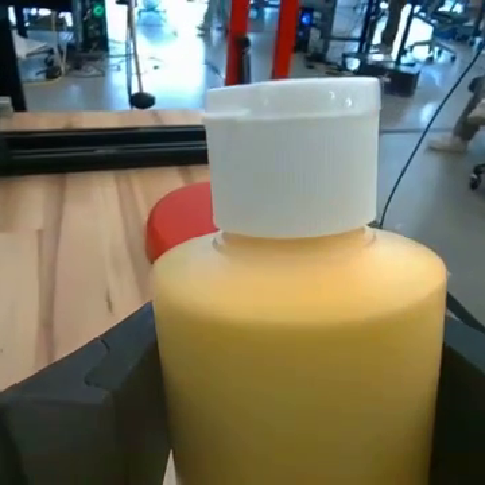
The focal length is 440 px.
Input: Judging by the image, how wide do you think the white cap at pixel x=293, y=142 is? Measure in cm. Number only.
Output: 2.8
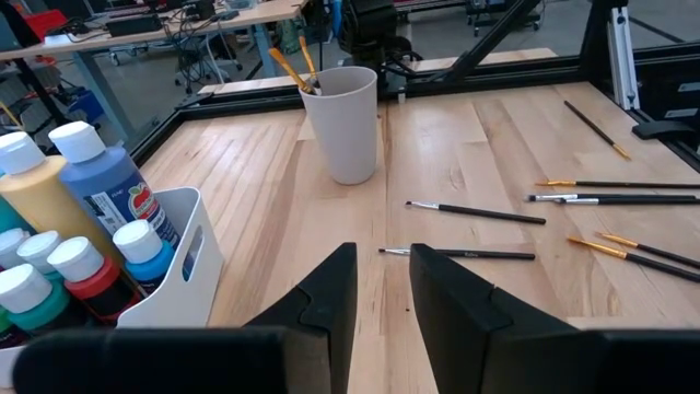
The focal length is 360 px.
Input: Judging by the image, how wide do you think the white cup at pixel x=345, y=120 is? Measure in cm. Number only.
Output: 6.8
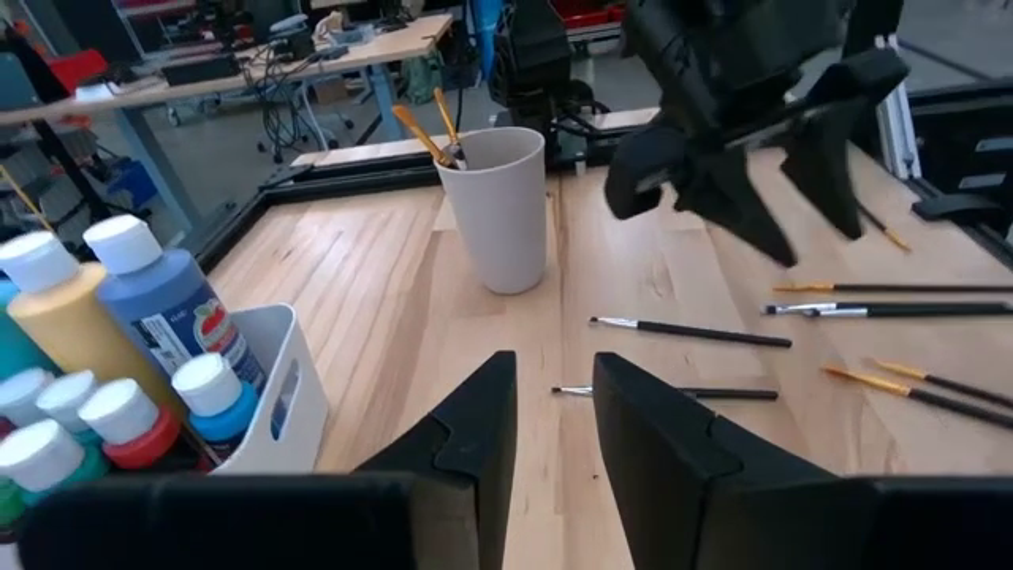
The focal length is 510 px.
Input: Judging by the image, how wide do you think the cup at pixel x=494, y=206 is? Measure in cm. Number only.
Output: 7.0
